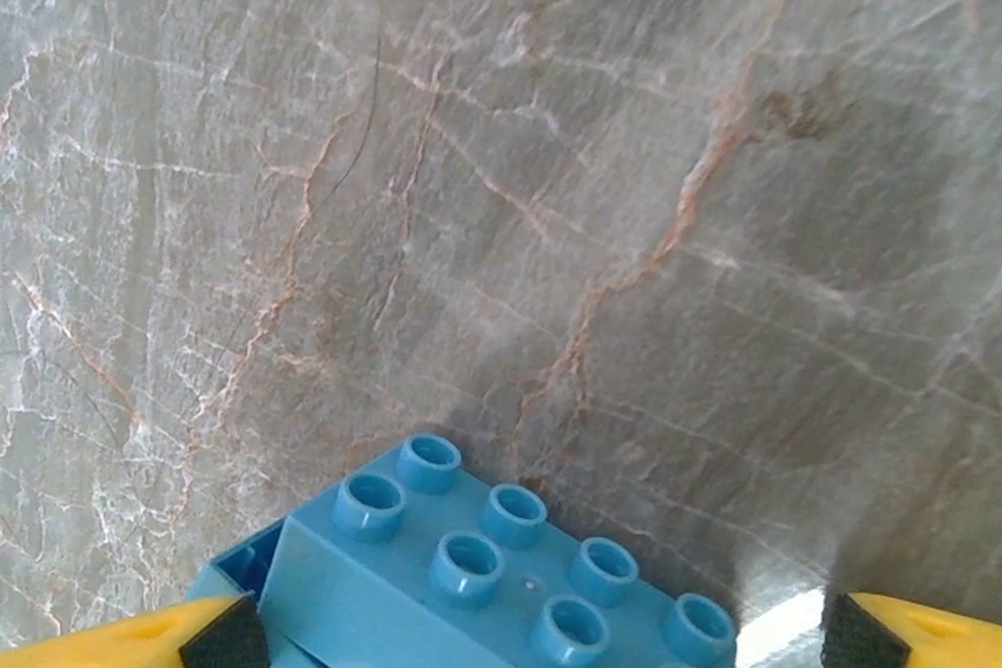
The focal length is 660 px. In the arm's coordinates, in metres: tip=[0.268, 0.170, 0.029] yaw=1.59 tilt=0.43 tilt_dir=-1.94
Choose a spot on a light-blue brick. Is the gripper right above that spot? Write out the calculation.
Light-blue brick: pixel (501, 576)
Spot straight below the gripper: (543, 624)
Gap right in the image ≈ -0.003 m
Gap up in the image ≈ 0.011 m
Image right, in the arm's axes = (cos(yaw), sin(yaw)) = (cos(1.59), sin(1.59)) = (-0.019, 1.000)
Image up, in the arm's axes = (-sin(yaw), cos(yaw)) = (-1.000, -0.019)
Move = gap right × image right + gap up × image up = -0.003 × (-0.019, 1.000) + 0.011 × (-1.000, -0.019) = (-0.011, -0.003) m
Target = tip + move = (0.268, 0.170) + (-0.011, -0.003) = (0.257, 0.167) m
Distance to move = √((-0.011)² + (-0.003)²) = 0.011 m
Lined up (within 0.02 m)? 0.011 < 0.02, so yes
